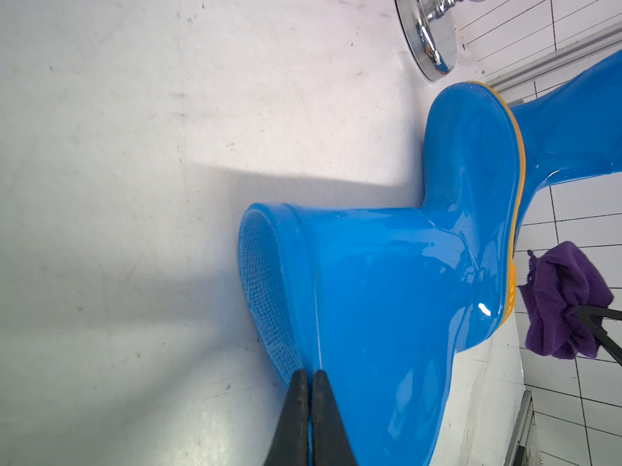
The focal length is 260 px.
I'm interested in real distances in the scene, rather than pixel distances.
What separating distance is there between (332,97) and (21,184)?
6.54 inches

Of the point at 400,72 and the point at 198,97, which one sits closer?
the point at 198,97

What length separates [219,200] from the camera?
11.2cm

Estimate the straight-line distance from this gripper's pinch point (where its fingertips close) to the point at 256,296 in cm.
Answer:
3.5

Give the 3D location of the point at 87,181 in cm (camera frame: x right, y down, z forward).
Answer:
(-7.0, -1.5, 7.9)

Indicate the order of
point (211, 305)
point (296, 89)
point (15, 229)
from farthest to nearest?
point (296, 89), point (211, 305), point (15, 229)

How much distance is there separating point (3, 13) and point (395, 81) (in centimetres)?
27.3

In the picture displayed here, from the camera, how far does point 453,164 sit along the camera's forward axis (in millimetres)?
246

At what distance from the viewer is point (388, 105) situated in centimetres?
24.6

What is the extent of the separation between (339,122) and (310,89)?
0.030 metres

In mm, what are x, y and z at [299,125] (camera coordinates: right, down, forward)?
(-7, -59, 154)

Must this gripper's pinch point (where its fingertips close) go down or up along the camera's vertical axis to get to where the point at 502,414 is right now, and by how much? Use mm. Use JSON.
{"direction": "down", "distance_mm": 228}

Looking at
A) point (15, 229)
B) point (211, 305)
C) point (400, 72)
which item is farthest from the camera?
point (400, 72)

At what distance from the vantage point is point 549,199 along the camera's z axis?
64.0cm

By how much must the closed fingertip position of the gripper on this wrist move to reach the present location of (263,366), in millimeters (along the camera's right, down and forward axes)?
(-19, 8, 26)

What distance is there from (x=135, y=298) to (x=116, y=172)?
0.040 m

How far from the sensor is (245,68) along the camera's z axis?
12.9cm

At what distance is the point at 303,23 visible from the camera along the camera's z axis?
0.547 feet

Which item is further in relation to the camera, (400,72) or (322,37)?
(400,72)

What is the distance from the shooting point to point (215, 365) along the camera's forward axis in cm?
10.5

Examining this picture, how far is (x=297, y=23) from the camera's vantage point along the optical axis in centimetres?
16.2

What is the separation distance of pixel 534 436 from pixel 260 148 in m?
0.836

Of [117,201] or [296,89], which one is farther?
[296,89]

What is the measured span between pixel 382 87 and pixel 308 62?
10.2 centimetres

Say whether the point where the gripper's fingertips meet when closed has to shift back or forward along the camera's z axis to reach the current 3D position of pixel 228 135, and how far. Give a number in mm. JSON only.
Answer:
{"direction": "forward", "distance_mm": 23}

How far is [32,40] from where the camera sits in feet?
0.240

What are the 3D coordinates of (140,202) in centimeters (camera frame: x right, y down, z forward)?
(-6.0, -1.0, 8.9)
